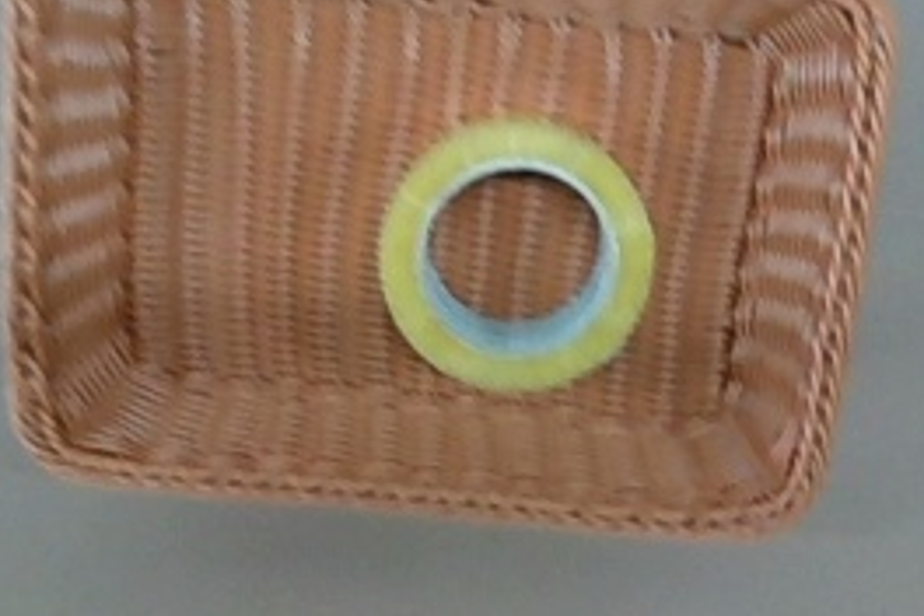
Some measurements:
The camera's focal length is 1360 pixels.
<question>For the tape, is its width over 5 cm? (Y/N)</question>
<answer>Y</answer>
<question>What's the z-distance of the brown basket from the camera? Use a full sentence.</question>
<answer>Along the camera's viewing axis, the brown basket is 57.3 cm out.</answer>
